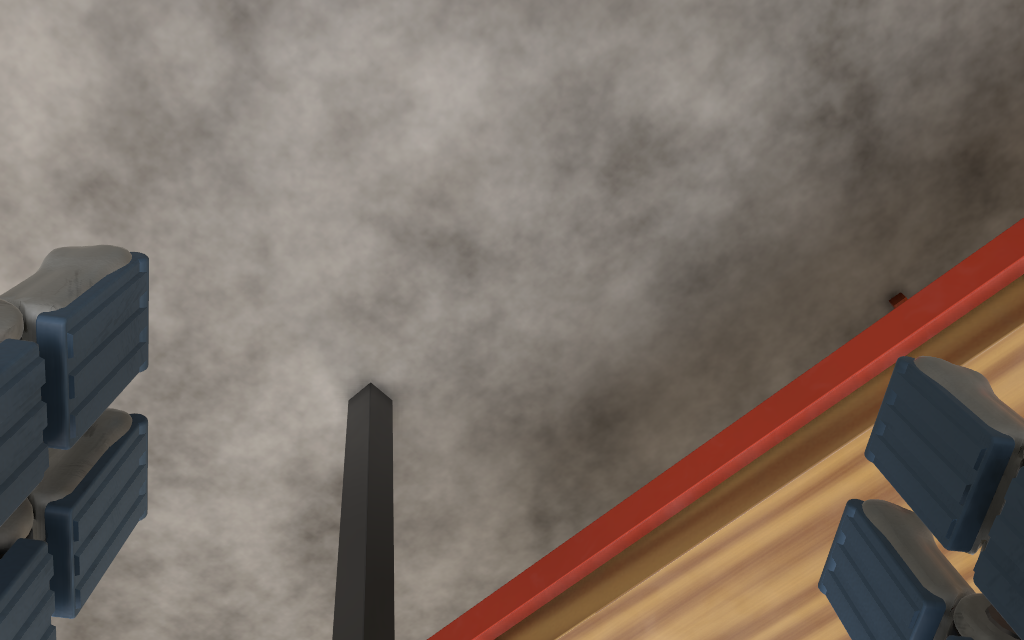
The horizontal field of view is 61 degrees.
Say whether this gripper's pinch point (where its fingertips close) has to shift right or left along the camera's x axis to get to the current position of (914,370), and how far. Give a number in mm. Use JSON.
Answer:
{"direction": "right", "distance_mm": 64}

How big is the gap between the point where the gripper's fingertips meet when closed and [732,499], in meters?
0.67

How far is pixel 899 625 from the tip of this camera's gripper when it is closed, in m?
0.07

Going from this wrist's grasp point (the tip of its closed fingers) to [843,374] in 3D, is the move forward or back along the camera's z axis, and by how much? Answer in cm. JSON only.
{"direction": "forward", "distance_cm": 60.9}

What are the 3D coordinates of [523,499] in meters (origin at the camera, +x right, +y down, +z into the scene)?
(0.024, 0.377, 1.831)

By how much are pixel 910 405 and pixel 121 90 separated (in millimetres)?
1408

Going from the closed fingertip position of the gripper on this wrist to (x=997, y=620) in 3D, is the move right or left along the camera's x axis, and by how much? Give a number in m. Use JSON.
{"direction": "right", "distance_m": 0.069}

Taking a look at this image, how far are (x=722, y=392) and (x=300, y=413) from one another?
832mm

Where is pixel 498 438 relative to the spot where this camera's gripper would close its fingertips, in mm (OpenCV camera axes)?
(-27, 218, 1596)

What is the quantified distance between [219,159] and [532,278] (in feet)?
1.86

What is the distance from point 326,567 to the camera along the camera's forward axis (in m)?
1.86

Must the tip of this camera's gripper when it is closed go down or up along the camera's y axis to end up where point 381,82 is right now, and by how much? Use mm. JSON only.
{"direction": "up", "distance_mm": 392}

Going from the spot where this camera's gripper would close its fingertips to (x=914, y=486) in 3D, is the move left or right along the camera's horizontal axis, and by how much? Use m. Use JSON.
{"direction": "right", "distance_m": 0.061}

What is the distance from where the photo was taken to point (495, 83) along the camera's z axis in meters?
1.39

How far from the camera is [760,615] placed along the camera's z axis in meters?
0.82

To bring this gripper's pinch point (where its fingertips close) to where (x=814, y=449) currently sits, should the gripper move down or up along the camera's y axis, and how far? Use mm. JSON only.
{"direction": "down", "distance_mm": 91}

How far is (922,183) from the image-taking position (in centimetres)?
157.8

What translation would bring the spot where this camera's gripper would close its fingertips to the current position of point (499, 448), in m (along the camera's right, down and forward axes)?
(-0.026, 0.239, 1.609)

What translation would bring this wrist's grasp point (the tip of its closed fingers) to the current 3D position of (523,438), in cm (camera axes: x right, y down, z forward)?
(2.3, 21.9, 160.4)

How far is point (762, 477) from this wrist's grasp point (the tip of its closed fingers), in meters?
0.66
